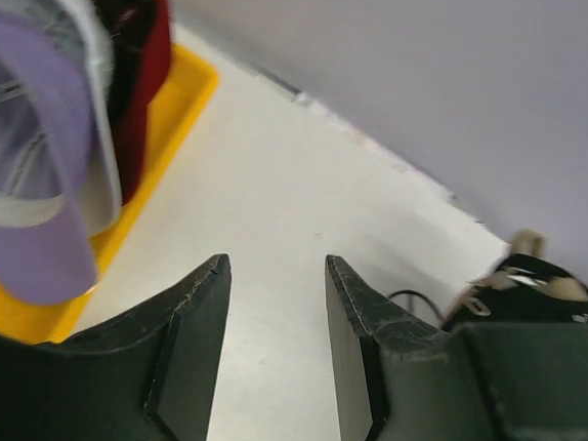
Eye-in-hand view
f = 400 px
Relative to my fingers, the lavender hat is on my left.
From the look of it, the brim at (31, 261) is 35.3 centimeters from the camera.
In the photo, the brim at (31, 261) is found to the left of the gripper.
Relative to my fingers, the yellow tray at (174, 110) is on my left.
The depth of the yellow tray is 47.8 centimeters.
